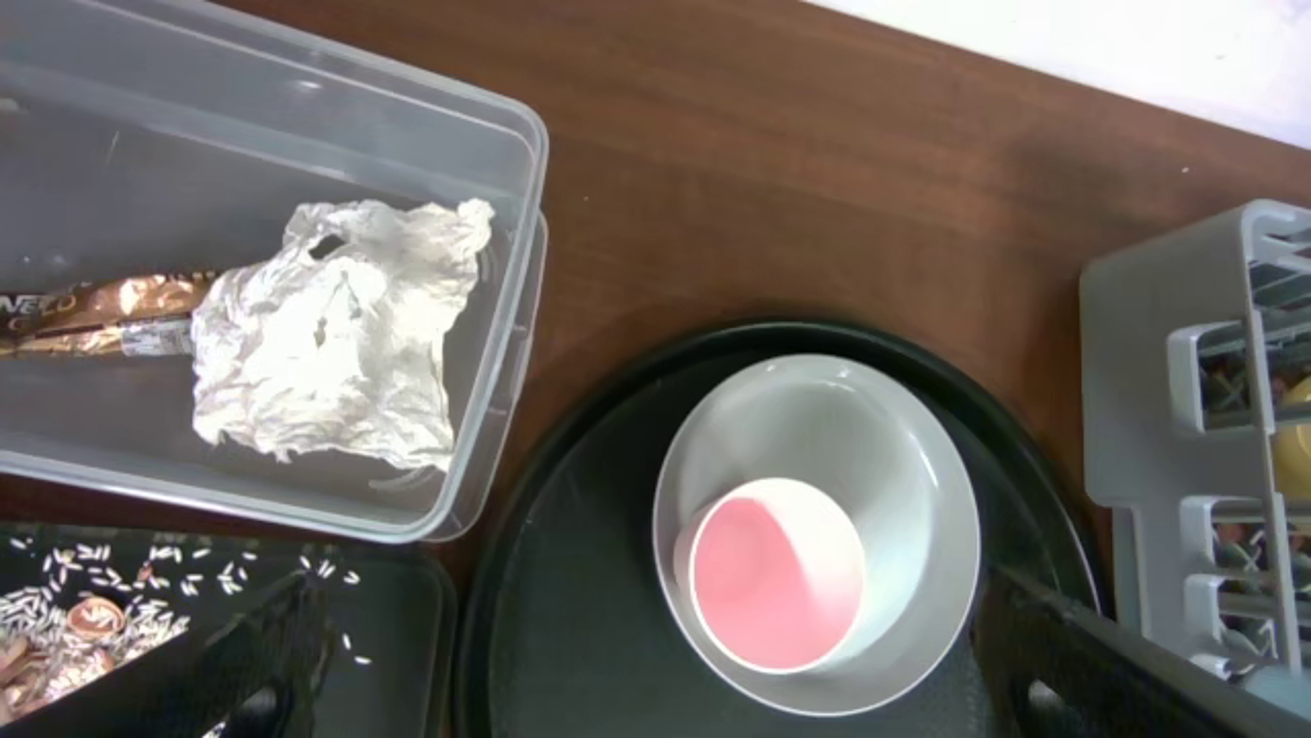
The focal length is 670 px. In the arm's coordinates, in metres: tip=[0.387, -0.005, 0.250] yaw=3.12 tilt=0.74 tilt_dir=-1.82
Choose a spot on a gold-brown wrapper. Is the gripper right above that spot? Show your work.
Gold-brown wrapper: at (125, 316)
Going straight down, the gripper lands at: (552, 562)
Error right in the picture ≈ -0.197 m
Error up in the picture ≈ 0.105 m
Picture right, in the arm's axes = (cos(yaw), sin(yaw)) = (cos(3.12), sin(3.12)) = (-1.000, 0.022)
Picture up, in the arm's axes = (-sin(yaw), cos(yaw)) = (-0.022, -1.000)
Move = error right × picture right + error up × picture up = -0.197 × (-1.000, 0.022) + 0.105 × (-0.022, -1.000) = (0.195, -0.109) m
Goal = tip + move = (0.387, -0.005) + (0.195, -0.109) = (0.582, -0.114) m
Distance to move = √(0.195² + (-0.109)²) = 0.223 m
Lined up (within 0.02 m)? 0.223 ≥ 0.02, so no
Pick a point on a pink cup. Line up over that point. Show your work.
Pink cup: at (767, 550)
Going straight down, the gripper lands at: (552, 562)
Error right in the picture ≈ 0.105 m
Error up in the picture ≈ 0.007 m
Picture right, in the arm's axes = (cos(yaw), sin(yaw)) = (cos(3.12), sin(3.12)) = (-1.000, 0.022)
Picture up, in the arm's axes = (-sin(yaw), cos(yaw)) = (-0.022, -1.000)
Move = error right × picture right + error up × picture up = 0.105 × (-1.000, 0.022) + 0.007 × (-0.022, -1.000) = (-0.105, -0.005) m
Goal = tip + move = (0.387, -0.005) + (-0.105, -0.005) = (0.282, -0.010) m
Distance to move = √((-0.105)² + (-0.005)²) = 0.105 m
Lined up already (within 0.02 m)? 0.105 ≥ 0.02, so no
